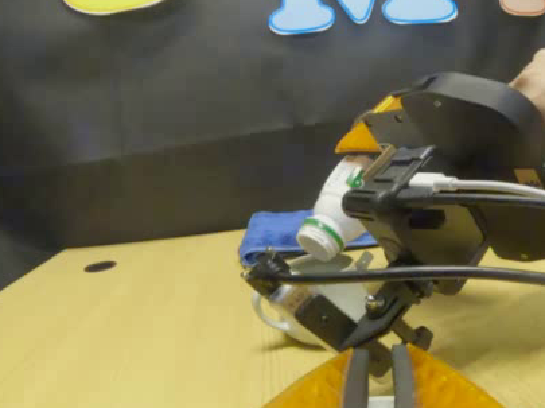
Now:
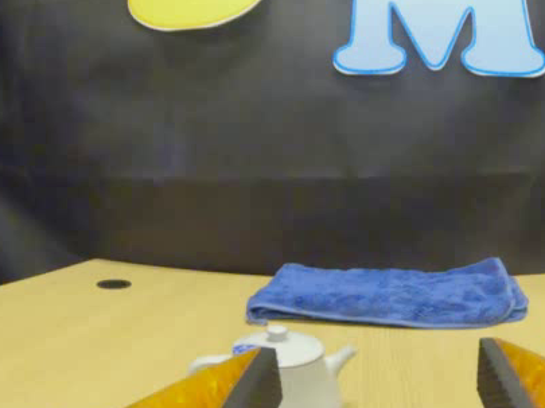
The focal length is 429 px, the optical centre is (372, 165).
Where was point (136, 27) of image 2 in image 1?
[72, 15]
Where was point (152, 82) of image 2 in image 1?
[96, 65]
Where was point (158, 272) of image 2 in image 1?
[134, 247]
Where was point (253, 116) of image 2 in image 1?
[200, 84]
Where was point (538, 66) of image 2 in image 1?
[450, 12]
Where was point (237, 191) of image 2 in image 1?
[197, 155]
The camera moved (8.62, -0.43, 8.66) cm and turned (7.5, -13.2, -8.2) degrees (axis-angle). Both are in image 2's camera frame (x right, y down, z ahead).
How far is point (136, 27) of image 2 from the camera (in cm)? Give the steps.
In image 1: (72, 15)
Lens distortion: too large to triangulate
Estimated depth ≈ 72.4 cm
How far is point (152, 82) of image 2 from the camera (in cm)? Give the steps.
In image 1: (96, 65)
Lens distortion: too large to triangulate
Estimated depth ≈ 72.2 cm
